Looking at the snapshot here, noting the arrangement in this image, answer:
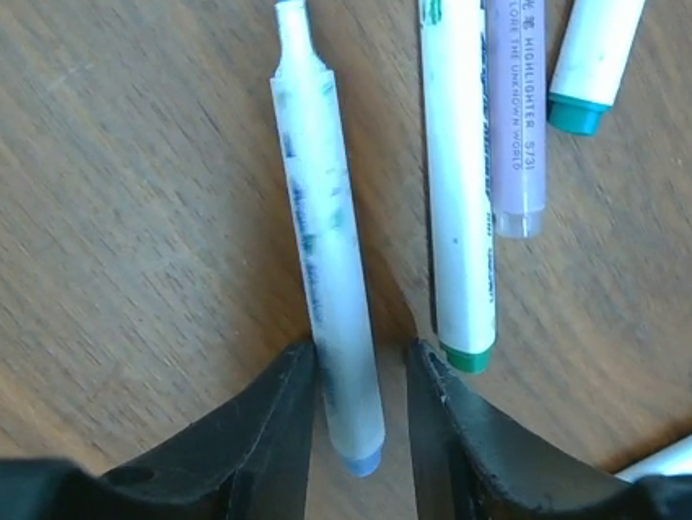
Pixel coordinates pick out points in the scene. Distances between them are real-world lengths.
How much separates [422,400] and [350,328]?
0.093ft

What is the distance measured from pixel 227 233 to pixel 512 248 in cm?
6.4

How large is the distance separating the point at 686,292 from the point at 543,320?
0.036 metres

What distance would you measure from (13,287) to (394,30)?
0.326 feet

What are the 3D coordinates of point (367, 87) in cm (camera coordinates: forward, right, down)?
(13.3, 0.4, -3.5)

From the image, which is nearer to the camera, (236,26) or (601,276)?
(236,26)

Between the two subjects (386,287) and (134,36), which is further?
(386,287)

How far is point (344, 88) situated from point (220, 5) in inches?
1.13

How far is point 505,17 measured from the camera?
0.122 meters

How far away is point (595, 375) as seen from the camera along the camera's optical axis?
15.8 cm

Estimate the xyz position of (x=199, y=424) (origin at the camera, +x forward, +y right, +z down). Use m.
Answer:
(0.094, -0.021, 0.024)

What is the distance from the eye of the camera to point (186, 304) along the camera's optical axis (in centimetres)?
14.6

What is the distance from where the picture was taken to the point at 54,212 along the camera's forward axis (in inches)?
5.43

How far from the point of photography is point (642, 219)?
0.476ft

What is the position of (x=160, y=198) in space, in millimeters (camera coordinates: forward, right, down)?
(138, -39, -13)

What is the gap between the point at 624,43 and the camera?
12.3cm

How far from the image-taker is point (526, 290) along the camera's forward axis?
14.9cm

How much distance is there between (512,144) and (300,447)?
2.82 inches

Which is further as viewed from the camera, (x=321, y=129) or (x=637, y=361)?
(x=637, y=361)

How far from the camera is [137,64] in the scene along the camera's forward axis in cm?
12.9

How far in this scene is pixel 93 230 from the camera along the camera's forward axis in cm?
14.0
